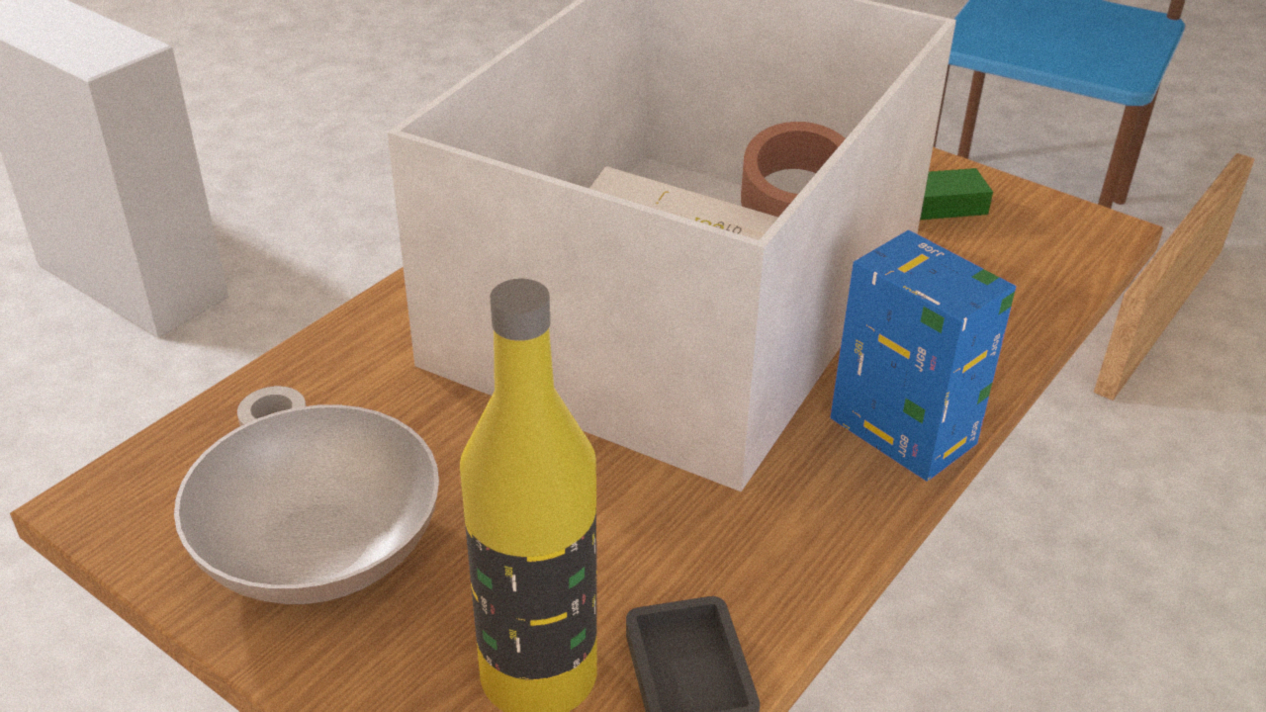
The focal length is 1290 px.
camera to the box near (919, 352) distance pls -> Around 92.7 cm.
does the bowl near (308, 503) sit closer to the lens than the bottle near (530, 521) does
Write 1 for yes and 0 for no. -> 0
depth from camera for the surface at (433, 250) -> Depth: 98.7 cm.
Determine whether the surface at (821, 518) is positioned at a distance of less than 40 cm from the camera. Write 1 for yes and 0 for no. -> 0
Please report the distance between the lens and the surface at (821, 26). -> It's 116.3 cm away.
